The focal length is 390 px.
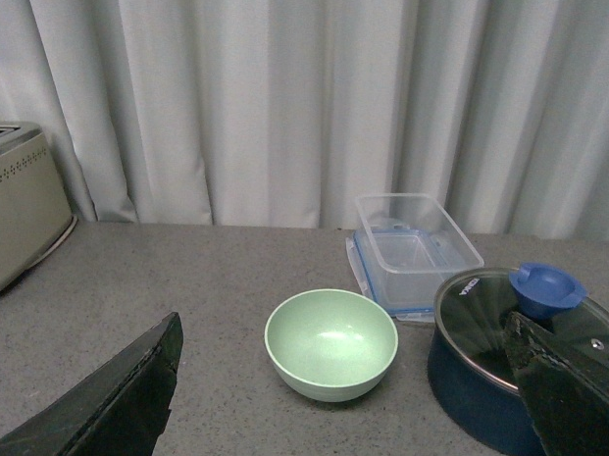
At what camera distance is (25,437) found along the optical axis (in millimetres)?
61

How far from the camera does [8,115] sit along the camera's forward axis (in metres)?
0.615

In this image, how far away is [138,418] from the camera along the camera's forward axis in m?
0.078

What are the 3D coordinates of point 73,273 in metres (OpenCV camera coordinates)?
(-0.351, 0.069, 0.586)

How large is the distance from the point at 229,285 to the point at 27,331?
25.5cm

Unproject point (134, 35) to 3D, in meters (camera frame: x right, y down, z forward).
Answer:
(-0.230, -0.260, 0.528)

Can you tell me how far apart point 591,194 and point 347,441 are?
59.0 centimetres

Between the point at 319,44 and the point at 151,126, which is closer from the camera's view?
the point at 319,44

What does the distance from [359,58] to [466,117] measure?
200mm

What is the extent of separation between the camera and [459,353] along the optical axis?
0.330 meters

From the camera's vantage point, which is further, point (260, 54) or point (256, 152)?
point (256, 152)

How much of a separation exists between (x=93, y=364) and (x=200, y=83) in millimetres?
412

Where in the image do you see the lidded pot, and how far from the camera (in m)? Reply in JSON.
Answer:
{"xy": [470, 386], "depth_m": 0.337}

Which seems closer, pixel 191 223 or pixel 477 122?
pixel 477 122

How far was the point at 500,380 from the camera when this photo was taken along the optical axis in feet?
1.002

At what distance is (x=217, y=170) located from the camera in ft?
2.170

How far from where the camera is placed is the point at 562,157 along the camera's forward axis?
0.637 metres

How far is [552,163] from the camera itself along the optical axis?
0.651 m
